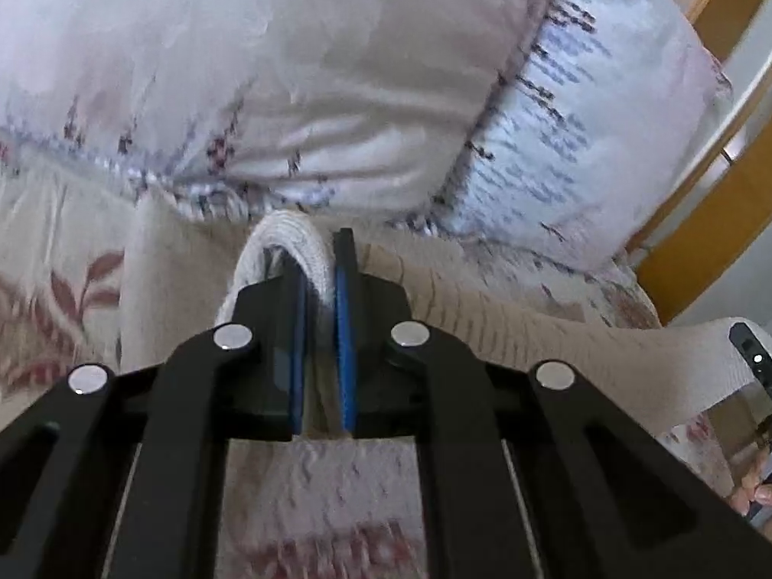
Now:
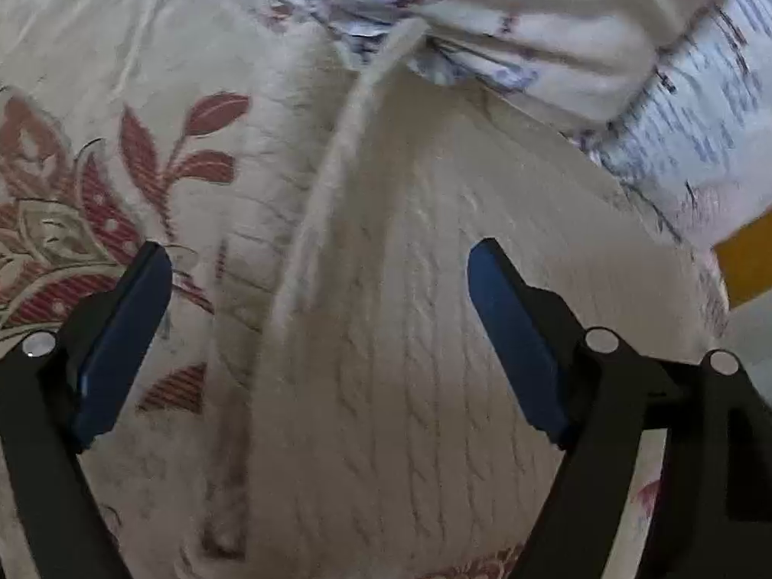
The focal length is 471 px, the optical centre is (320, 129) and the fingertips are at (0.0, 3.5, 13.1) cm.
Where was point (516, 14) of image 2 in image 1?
[299, 156]
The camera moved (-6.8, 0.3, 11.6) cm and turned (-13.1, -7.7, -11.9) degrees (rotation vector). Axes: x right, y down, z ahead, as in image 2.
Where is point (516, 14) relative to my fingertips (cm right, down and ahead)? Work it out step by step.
Same point in image 1: (299, 156)
Lens distortion: too large to triangulate
Estimated depth ≈ 22.5 cm
Right of the camera ≈ 10.2 cm
Down from the camera ≈ -6.0 cm
Offset = (right, down, depth) − fingertips = (10.2, -6.0, 22.5) − (0.0, 3.5, 13.1) = (10.2, -9.5, 9.4) cm
Is that point where the fingertips would close? no
